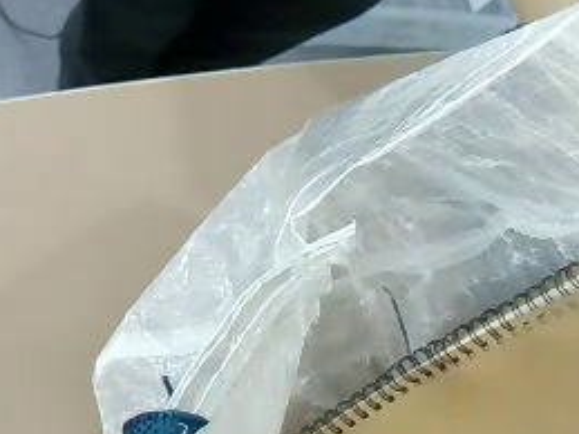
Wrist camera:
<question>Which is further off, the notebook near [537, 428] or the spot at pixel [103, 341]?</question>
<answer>spot at pixel [103, 341]</answer>
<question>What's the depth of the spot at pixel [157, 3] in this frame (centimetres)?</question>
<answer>69.5</answer>
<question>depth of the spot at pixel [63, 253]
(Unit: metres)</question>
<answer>0.393</answer>
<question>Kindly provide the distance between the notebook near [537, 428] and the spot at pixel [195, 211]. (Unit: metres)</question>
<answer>0.215</answer>
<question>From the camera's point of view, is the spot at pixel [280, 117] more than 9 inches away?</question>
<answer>Yes.</answer>
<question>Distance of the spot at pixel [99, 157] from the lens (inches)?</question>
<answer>16.4</answer>
